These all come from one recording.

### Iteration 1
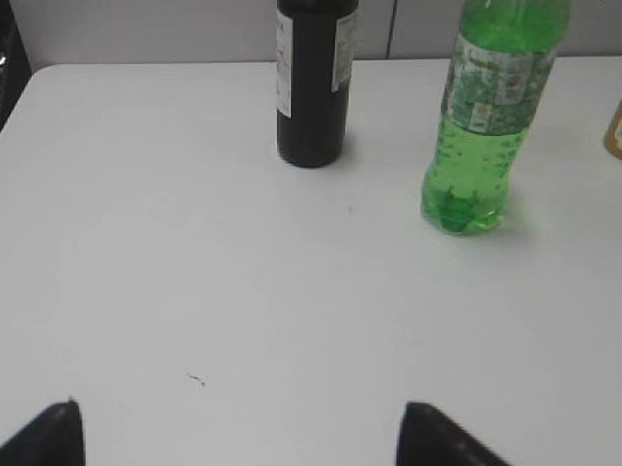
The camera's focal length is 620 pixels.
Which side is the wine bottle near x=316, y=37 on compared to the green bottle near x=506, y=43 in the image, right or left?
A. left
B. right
A.

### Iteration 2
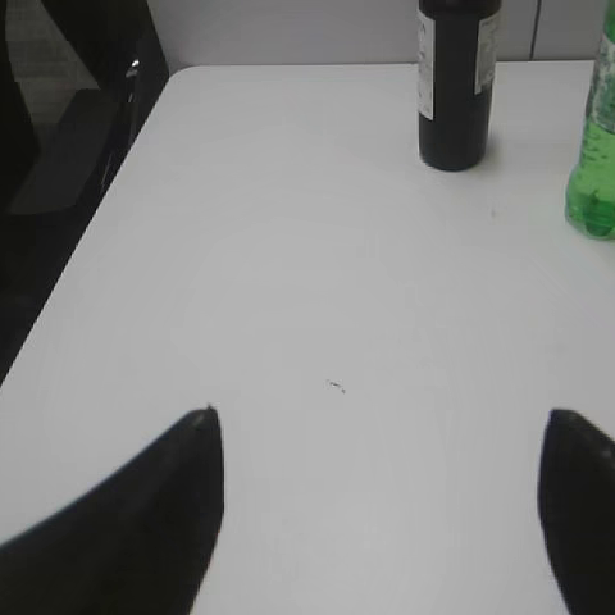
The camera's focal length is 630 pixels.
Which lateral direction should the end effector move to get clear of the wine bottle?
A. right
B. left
B.
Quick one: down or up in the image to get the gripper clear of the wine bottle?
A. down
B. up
A.
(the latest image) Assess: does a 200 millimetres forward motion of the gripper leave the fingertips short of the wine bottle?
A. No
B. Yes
B.
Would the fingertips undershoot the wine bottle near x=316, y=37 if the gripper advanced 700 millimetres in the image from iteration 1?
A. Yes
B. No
B.
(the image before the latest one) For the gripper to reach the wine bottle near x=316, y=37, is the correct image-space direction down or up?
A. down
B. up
B.
